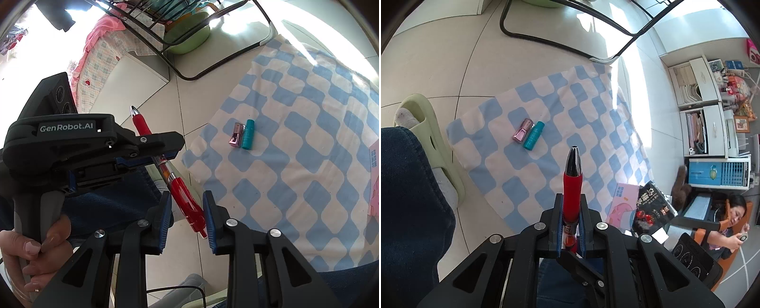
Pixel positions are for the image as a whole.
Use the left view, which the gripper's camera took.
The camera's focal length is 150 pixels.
Operator: Estimate the camera's range to pixel (x=189, y=205).
Robot: Approximately 13.1 cm
Operator: distance camera pixel (x=299, y=95)
Robot: Approximately 27.6 cm
Operator: which of pixel (x=278, y=185) and pixel (x=207, y=111) does the camera see from farther away
Robot: Pixel (x=207, y=111)
Operator: Estimate depth: pixel (x=276, y=176).
Robot: Approximately 29.1 cm
Operator: What's nearer the camera in this picture, pixel (x=283, y=96) or pixel (x=187, y=100)?
Robot: Pixel (x=283, y=96)
Operator: What's the distance between pixel (x=299, y=95) and pixel (x=283, y=96)?
Robot: Approximately 4.9 cm
